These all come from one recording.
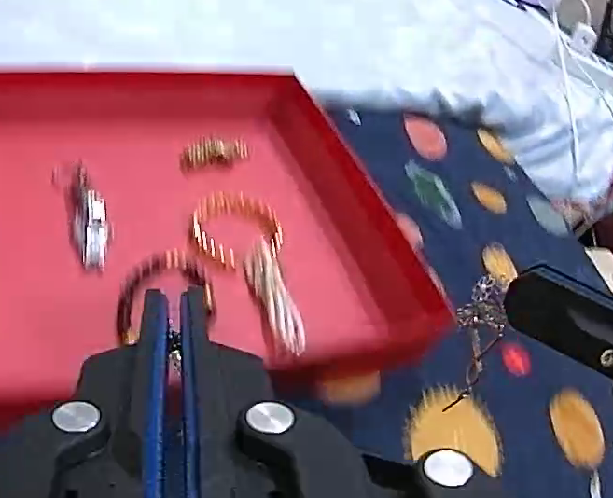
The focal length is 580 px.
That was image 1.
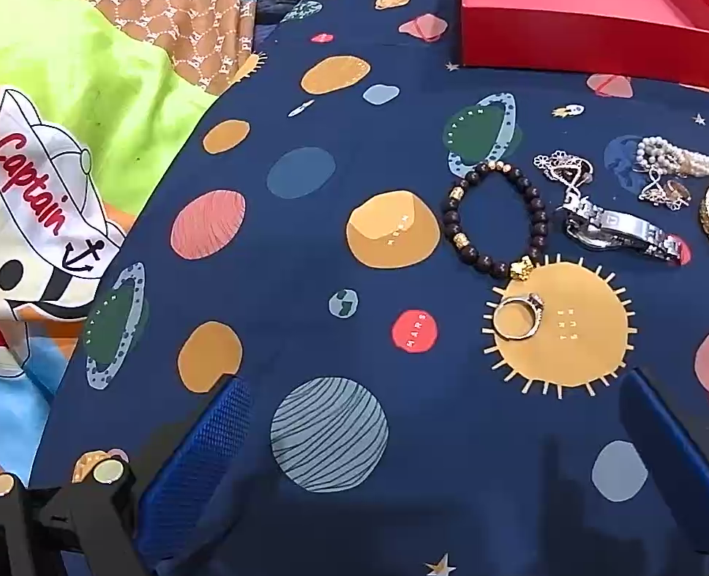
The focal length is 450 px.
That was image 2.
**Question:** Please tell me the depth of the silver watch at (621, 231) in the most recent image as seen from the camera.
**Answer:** Looks like 7.1 in.

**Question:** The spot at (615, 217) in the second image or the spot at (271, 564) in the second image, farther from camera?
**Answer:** I'd go with the spot at (615, 217) in the second image.

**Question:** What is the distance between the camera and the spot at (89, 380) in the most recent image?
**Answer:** 8.1 in or so.

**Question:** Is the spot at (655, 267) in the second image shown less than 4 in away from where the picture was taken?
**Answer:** No

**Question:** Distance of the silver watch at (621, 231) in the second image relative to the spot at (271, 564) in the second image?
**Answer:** My estimate is 8.2 in.

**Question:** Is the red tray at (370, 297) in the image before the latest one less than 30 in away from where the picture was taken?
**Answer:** Yes

